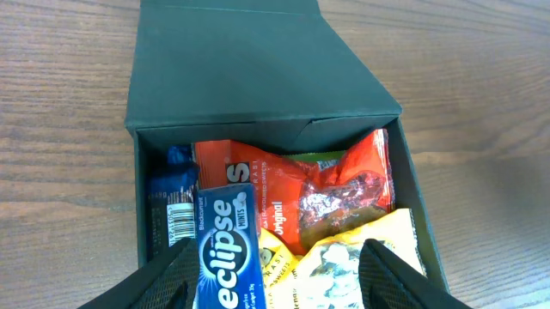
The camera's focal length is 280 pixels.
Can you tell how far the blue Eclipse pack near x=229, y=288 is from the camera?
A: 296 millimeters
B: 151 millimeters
B
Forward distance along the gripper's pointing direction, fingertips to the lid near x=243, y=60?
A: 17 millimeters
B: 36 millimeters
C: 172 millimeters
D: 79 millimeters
C
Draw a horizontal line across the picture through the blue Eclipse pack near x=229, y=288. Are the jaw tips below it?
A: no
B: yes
A
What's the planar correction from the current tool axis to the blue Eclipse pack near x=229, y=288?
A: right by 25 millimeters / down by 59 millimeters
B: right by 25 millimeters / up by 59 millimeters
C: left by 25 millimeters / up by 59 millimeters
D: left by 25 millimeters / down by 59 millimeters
D
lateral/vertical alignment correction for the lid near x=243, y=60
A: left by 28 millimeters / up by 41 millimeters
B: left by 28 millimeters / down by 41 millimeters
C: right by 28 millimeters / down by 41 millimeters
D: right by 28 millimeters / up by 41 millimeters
A
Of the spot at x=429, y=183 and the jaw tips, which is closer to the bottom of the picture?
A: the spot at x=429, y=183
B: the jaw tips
B
